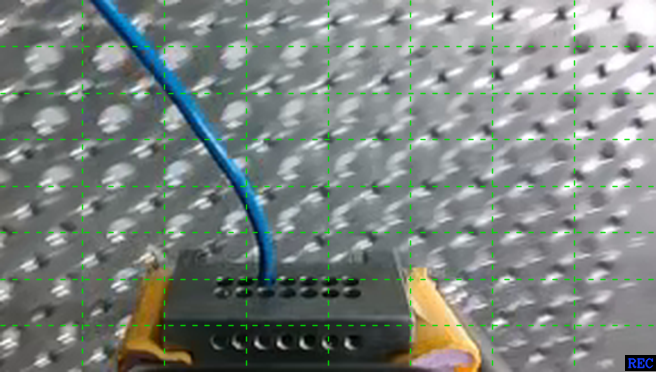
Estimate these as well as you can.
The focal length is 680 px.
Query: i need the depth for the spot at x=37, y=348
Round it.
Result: About 24 cm.
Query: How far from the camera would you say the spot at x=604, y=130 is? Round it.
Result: About 26 cm.
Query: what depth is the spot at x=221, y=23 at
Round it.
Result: About 22 cm.
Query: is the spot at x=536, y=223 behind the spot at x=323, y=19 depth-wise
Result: Yes.
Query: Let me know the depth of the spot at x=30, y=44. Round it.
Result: About 20 cm.
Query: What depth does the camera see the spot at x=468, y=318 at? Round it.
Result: About 28 cm.
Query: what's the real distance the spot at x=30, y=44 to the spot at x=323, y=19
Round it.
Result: About 9 cm.
